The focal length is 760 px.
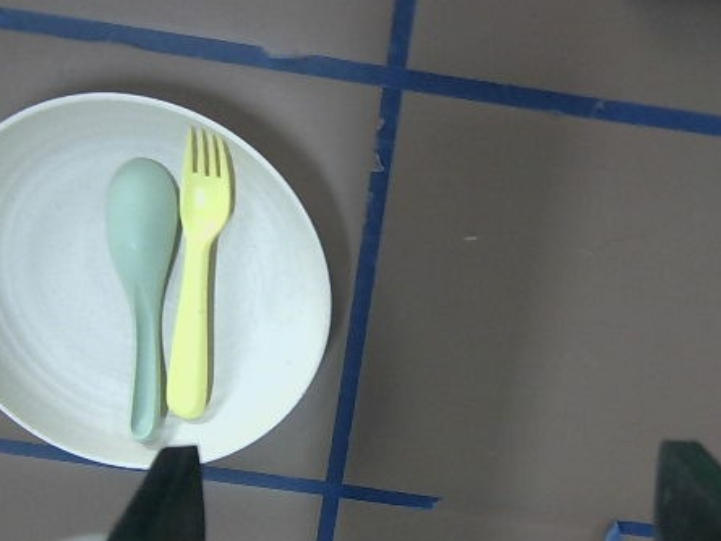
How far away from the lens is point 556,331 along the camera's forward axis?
15.86 inches

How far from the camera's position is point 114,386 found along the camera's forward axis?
0.415 meters

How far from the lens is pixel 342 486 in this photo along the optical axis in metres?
0.439

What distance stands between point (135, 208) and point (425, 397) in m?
0.183

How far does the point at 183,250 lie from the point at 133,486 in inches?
6.00

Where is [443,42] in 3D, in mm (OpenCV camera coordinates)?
(39, -107, 356)

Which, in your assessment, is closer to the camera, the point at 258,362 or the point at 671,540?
the point at 671,540

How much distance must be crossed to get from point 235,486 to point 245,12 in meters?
0.262

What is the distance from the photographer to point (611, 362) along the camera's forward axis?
1.339ft

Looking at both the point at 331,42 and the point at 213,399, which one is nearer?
the point at 331,42

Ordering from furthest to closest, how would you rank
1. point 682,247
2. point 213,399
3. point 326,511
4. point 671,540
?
point 326,511 > point 213,399 > point 682,247 > point 671,540

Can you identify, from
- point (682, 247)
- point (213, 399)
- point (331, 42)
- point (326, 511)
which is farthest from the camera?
point (326, 511)

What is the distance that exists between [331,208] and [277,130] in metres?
0.047

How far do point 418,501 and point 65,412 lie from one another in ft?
0.669

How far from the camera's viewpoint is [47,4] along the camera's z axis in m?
0.356

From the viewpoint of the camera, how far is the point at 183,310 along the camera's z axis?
15.39 inches

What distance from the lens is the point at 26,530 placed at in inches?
17.91

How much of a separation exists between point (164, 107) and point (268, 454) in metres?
0.203

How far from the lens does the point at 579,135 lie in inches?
14.50

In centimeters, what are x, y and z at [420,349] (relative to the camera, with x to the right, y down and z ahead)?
(3.2, 4.3, 41.0)

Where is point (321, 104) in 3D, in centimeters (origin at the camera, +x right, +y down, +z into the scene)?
(-1.9, -8.0, 36.8)

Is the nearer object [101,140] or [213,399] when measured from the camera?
[101,140]

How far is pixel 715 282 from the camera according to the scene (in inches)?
15.42
